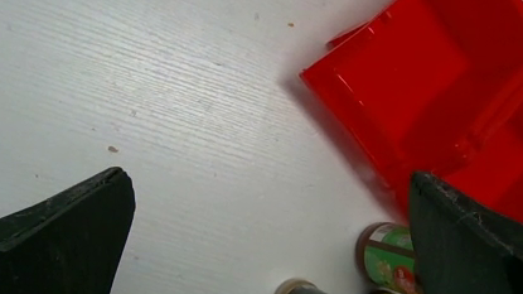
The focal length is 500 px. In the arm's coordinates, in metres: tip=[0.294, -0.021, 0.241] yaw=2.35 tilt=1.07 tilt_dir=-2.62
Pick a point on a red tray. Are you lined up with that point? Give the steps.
Red tray: at (451, 86)
Going straight down, the gripper lands at: (148, 185)
Offset right in the image ~ 0.267 m
Offset up in the image ~ 0.091 m
Image right, in the arm's axes = (cos(yaw), sin(yaw)) = (cos(2.35), sin(2.35)) = (-0.703, 0.711)
Image up, in the arm's axes = (-sin(yaw), cos(yaw)) = (-0.711, -0.703)
Move = offset right * image right + offset up * image up = 0.267 * (-0.703, 0.711) + 0.091 * (-0.711, -0.703) = (-0.252, 0.126) m
New position = tip + move = (0.294, -0.021) + (-0.252, 0.126) = (0.042, 0.105) m
Distance to move = sqrt((-0.252)**2 + 0.126**2) = 0.282 m
Lined up (within 0.02 m)? 0.282 >= 0.02, so no
